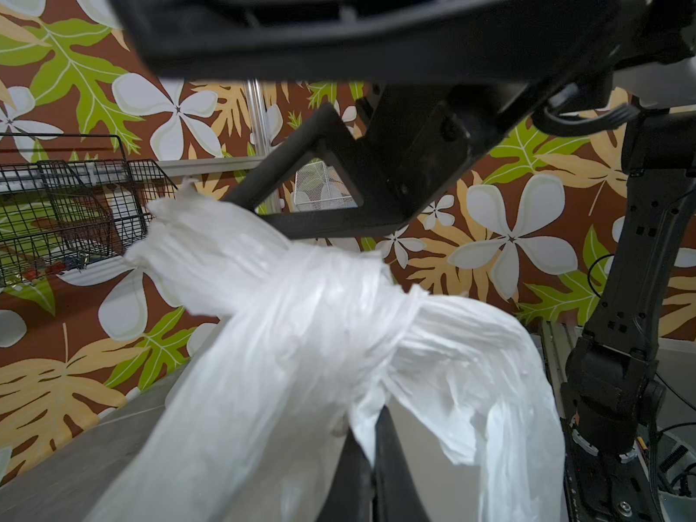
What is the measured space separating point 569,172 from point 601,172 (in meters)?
0.05

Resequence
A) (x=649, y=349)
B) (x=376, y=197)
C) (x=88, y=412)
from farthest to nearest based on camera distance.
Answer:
(x=88, y=412) > (x=649, y=349) > (x=376, y=197)

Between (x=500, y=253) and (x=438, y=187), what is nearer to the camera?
(x=438, y=187)

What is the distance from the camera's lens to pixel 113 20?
545 mm

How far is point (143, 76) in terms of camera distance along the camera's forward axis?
0.59m

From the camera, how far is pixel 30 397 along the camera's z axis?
0.50 metres

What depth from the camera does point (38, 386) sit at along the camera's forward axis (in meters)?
0.50

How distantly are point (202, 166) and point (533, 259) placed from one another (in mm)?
769

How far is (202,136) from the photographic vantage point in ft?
2.33

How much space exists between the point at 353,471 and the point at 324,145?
0.12 meters

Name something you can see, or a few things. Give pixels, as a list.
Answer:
- twisted knot (315, 289)

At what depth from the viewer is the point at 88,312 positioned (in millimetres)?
551

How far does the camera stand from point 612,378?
1.032 ft

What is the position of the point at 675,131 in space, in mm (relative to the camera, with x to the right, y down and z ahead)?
(328, -121, 266)

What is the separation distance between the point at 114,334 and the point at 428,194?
2.246 ft

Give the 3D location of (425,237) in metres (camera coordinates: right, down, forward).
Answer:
(0.194, -0.055, 0.710)

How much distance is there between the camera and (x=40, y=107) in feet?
1.57
